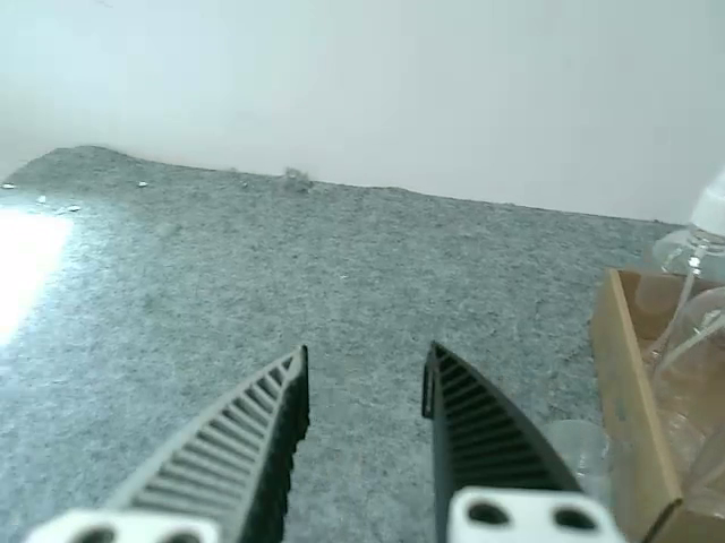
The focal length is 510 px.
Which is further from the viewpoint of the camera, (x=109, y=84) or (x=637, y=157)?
(x=109, y=84)

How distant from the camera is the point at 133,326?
35.2cm

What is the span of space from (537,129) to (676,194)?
0.134 m

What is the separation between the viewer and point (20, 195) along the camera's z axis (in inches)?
19.51

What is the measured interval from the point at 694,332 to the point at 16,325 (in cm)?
40.6

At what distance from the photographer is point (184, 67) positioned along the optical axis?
1.583 feet

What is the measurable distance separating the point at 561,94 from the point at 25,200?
0.493m

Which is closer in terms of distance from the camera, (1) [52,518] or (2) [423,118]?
(1) [52,518]

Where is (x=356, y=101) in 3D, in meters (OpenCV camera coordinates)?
(-0.005, -0.156, 0.463)

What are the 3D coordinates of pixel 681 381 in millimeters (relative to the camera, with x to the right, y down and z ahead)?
(170, 58, 273)

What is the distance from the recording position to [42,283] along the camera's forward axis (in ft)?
1.273

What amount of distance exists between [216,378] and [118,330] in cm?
8.7

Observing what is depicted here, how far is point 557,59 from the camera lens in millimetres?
405

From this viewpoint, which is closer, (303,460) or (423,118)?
(303,460)

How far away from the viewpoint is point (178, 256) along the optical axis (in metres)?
0.418

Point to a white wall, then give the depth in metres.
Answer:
(363, 79), 0.451 metres

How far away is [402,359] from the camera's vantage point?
0.328 metres

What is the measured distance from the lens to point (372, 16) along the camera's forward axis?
41.9 centimetres
